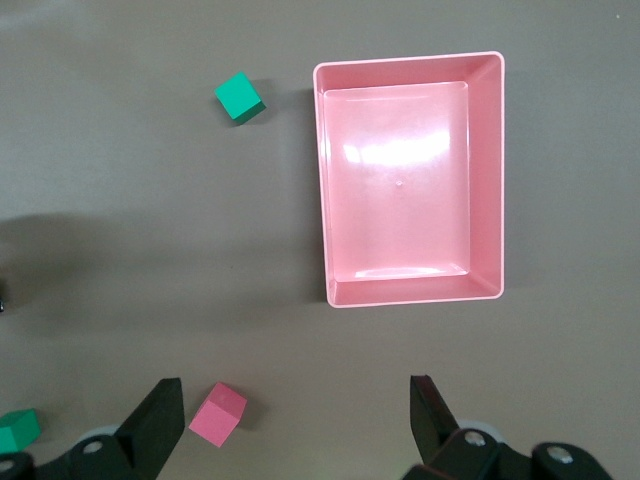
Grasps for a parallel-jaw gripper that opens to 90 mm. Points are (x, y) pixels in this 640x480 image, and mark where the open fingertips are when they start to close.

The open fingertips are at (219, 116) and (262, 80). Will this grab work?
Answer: Yes

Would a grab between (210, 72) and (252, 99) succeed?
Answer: No

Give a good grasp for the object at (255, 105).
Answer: [[222, 113], [262, 86]]

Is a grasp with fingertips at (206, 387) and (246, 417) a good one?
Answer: Yes

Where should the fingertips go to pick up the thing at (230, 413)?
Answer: [[198, 398], [239, 425]]

